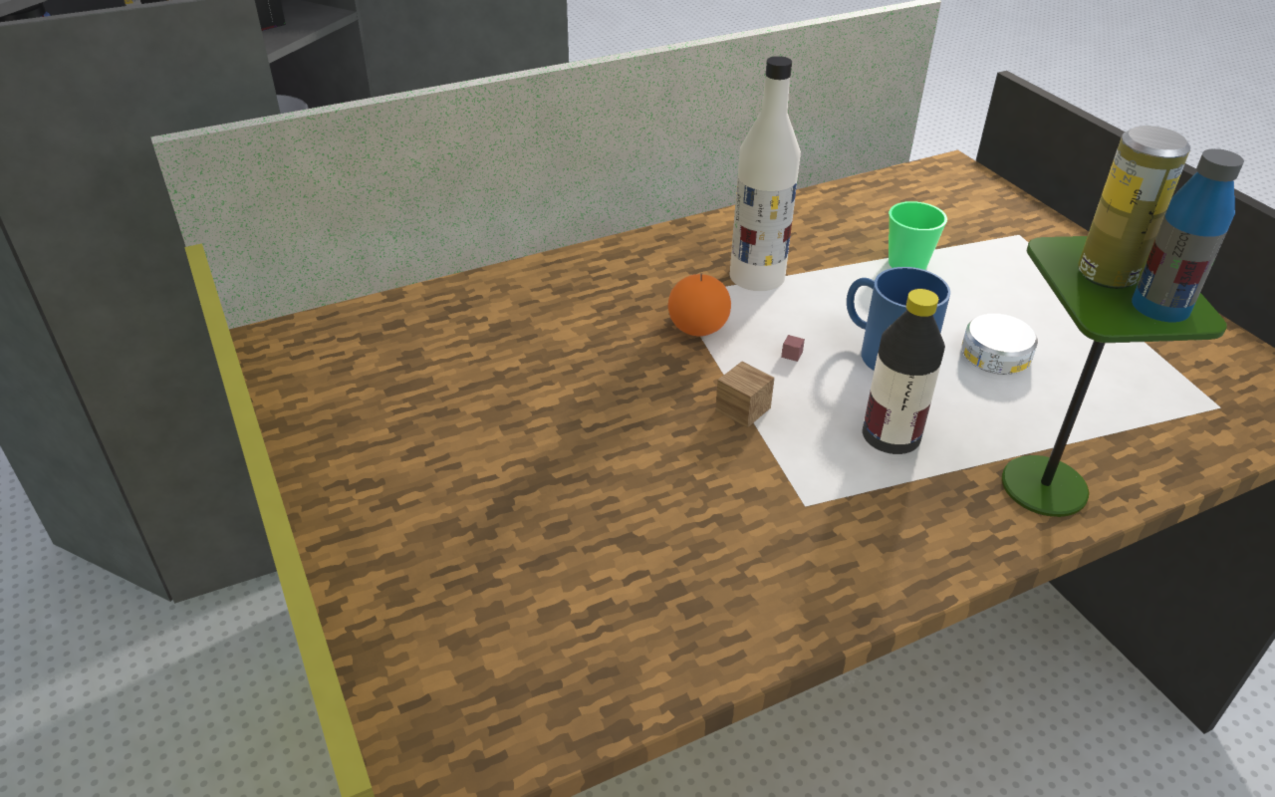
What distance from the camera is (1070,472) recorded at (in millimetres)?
1085

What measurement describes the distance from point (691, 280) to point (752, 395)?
200 millimetres

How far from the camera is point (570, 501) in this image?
105.6cm

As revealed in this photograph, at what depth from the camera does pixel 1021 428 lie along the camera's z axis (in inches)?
45.29

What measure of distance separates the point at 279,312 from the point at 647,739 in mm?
885

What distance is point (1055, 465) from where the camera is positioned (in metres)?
1.050

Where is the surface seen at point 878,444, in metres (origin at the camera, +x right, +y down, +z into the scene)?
(0.266, 0.051, 1.117)

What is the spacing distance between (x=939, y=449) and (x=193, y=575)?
1.334 metres

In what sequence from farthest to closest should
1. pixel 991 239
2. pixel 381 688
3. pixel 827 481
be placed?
pixel 991 239
pixel 827 481
pixel 381 688

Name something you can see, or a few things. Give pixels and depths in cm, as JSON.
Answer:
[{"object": "block", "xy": [744, 394], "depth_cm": 112.2}, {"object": "cup", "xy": [913, 240], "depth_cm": 135.1}]

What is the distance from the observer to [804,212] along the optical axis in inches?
59.89

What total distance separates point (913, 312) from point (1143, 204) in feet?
0.784

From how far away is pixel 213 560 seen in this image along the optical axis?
1.792 metres

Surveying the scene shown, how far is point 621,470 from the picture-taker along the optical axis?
43.00 inches

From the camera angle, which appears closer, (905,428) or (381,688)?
(381,688)

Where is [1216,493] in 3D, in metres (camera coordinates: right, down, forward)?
(0.619, 0.102, 1.080)

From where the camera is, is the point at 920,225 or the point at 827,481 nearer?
the point at 827,481

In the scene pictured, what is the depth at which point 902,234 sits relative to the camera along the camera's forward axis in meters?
1.353
